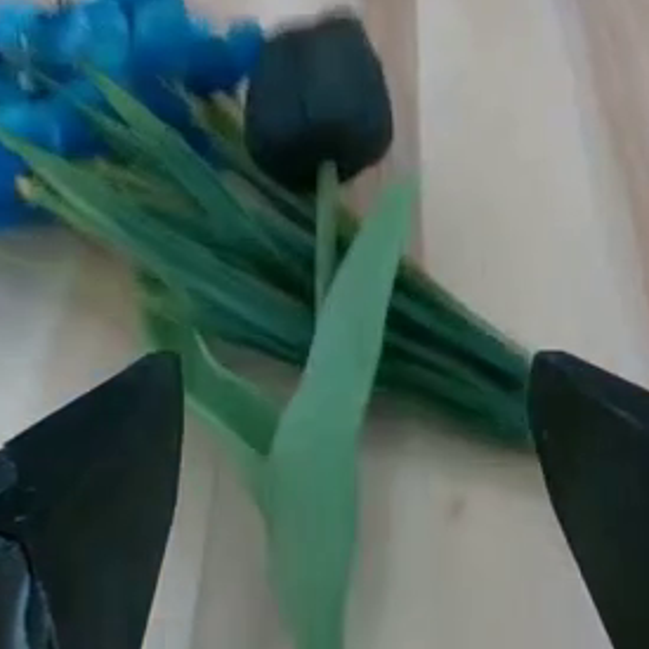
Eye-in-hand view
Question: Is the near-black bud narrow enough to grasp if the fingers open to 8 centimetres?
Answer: yes

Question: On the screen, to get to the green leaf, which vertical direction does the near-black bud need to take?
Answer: down

